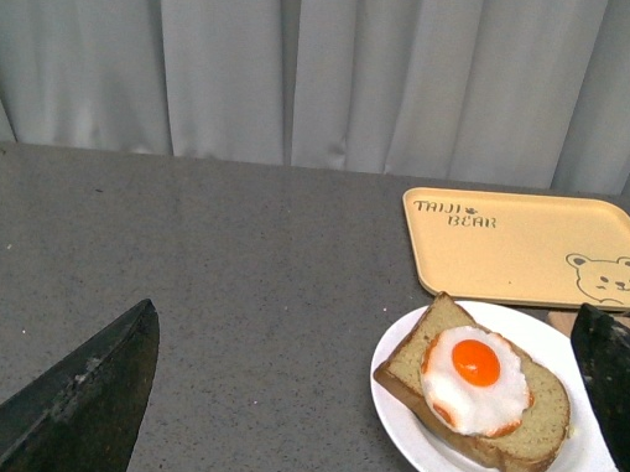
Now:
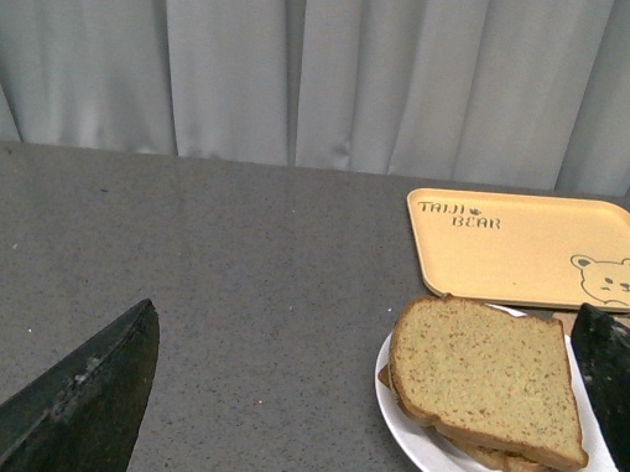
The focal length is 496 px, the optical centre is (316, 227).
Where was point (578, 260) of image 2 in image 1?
[574, 259]
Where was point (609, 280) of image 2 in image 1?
[605, 279]
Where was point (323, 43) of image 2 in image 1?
[318, 43]
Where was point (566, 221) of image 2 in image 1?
[562, 219]
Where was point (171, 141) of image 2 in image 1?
[166, 141]
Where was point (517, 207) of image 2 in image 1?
[513, 206]
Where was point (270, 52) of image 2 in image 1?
[265, 52]
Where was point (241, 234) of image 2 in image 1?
[237, 234]
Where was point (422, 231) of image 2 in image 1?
[418, 230]
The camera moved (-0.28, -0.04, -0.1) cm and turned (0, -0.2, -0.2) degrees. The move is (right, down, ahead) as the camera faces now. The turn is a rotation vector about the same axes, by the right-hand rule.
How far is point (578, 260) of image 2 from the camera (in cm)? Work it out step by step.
In image 1: (574, 259)
Lens distortion: small
With the camera's turn undone = (574, 259) rotated by (0, 0.2, 0.2) degrees = (576, 260)
Disparity in x = 576 - 578 = -2 px, too small to triangulate
Depth by eye ~ 60.2 cm
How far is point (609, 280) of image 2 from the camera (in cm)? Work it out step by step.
In image 1: (605, 279)
Lens distortion: small
With the camera's turn undone = (605, 279) rotated by (0, 0.2, 0.2) degrees = (607, 280)
Disparity in x = 607 - 609 = -2 px, too small to triangulate
Depth by eye ~ 57.2 cm
